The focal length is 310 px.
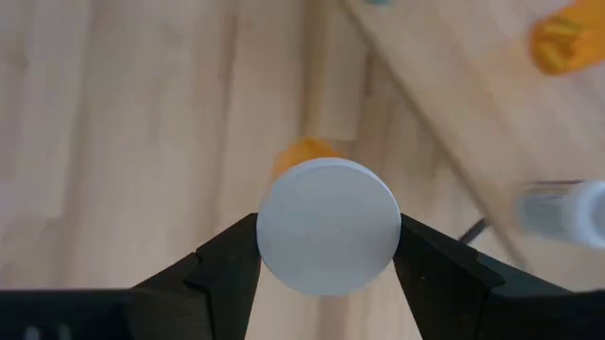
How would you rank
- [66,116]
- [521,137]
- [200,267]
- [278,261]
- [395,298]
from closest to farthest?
[200,267] < [278,261] < [521,137] < [66,116] < [395,298]

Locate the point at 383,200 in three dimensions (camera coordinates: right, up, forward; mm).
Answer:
(24, -9, 88)

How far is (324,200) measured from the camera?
86mm

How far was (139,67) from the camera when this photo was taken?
296mm

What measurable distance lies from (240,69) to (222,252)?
0.885 feet

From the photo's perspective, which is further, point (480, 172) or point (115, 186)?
point (115, 186)

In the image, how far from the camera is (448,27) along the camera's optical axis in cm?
18.4

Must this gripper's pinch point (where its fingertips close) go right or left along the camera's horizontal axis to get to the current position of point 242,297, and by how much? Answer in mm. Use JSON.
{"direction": "left", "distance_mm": 26}

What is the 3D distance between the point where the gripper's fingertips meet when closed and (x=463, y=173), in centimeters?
11.8

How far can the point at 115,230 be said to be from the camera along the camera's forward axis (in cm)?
28.7

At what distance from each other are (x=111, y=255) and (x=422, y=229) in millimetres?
297

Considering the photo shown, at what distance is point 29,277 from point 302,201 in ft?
1.056

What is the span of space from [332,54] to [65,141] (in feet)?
0.900

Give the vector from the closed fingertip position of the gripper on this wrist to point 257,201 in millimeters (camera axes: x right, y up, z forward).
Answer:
(-53, -13, 199)

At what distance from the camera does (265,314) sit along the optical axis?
0.305m

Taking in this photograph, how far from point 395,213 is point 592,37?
19.0 cm

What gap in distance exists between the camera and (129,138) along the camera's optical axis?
29.2cm

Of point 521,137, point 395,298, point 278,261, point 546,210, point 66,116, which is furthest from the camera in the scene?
point 395,298

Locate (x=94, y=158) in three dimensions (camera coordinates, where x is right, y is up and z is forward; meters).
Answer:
(-0.195, 0.011, 0.287)

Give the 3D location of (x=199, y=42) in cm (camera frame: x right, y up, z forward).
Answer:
(-10.0, 12.8, 30.5)

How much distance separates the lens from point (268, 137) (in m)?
0.312

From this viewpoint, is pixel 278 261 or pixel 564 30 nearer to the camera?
pixel 278 261

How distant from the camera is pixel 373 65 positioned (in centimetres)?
33.2

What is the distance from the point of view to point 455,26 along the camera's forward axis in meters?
0.184

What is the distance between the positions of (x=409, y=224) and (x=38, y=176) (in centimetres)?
33.1

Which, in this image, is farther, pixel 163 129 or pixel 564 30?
pixel 163 129

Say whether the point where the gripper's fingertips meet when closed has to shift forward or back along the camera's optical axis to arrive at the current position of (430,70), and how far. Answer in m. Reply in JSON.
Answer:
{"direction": "forward", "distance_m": 0.072}
